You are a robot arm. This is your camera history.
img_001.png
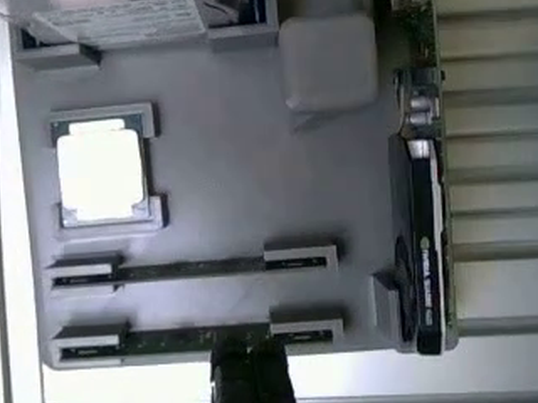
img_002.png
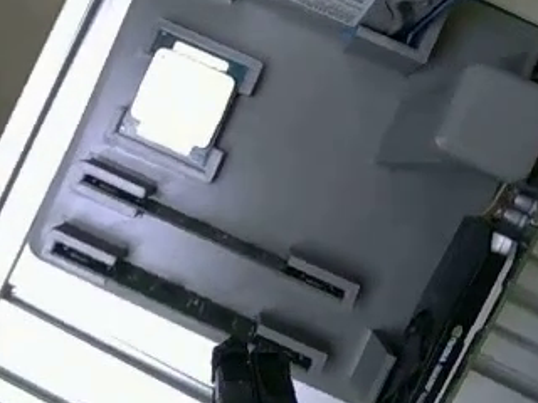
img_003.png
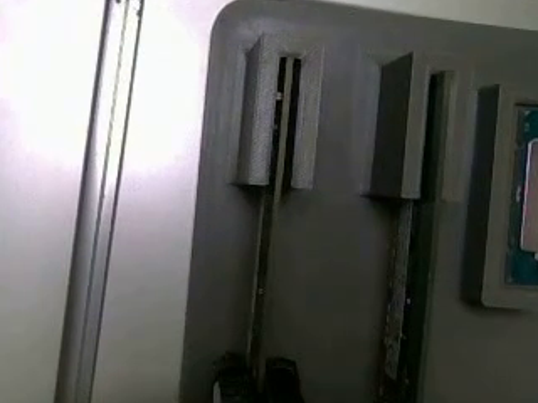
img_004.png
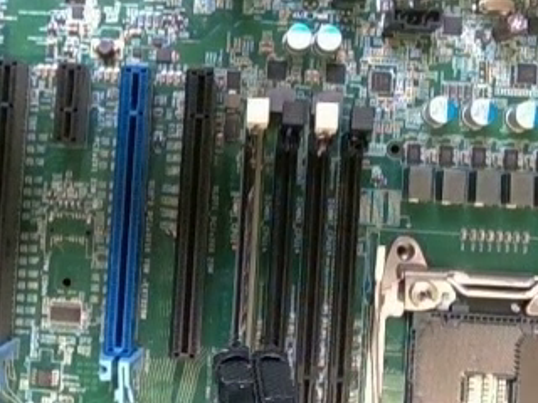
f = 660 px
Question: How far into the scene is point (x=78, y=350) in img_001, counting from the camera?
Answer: Approx. 12.8 in

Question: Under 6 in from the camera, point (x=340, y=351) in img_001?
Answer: No

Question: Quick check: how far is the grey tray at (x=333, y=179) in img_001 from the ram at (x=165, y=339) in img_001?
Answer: Approx. 4.7 in

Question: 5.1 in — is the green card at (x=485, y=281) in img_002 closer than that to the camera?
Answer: No

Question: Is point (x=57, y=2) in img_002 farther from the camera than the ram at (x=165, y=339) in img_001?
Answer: Yes

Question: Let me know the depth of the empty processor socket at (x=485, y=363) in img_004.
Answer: Approx. 8.4 in

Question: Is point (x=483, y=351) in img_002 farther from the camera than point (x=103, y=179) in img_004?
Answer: Yes

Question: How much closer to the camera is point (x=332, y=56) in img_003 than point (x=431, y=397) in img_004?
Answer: 1.4 in

